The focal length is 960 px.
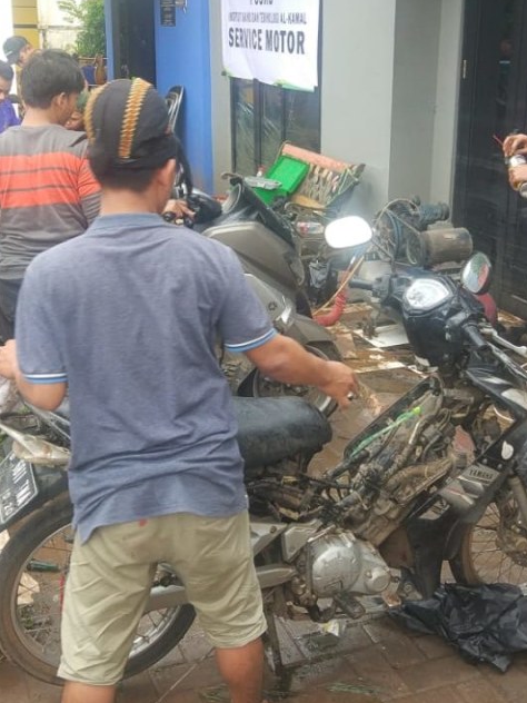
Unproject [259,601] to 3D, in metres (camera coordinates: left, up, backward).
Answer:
(0.01, -0.69, -2.62)

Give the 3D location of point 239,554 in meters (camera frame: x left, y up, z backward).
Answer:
(0.06, -0.53, -2.50)

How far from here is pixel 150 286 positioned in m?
2.19

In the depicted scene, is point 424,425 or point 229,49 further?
point 229,49

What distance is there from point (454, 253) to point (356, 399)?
3.42ft

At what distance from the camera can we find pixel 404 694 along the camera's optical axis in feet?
10.3

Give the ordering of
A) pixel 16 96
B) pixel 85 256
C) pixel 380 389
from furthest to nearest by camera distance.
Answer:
pixel 16 96, pixel 380 389, pixel 85 256

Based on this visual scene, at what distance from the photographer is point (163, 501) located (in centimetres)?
232

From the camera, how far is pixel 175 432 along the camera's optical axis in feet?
7.55

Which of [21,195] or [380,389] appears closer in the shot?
[21,195]

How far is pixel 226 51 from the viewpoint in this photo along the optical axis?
430 inches

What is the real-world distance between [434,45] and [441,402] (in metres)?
4.85

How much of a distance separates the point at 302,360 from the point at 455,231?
3520 millimetres

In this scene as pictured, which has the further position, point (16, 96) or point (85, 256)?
point (16, 96)

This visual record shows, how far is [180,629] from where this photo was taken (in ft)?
10.4

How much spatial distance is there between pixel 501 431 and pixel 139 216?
1.63m

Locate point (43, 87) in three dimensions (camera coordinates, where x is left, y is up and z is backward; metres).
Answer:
(0.92, 1.11, -4.09)

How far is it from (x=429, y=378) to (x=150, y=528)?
1.33 metres

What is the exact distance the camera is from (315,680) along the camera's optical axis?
10.6 ft

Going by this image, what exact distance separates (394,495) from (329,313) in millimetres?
3495

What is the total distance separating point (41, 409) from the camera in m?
2.38

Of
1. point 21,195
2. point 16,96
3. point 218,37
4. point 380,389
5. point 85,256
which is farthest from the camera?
point 218,37

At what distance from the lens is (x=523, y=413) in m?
3.17
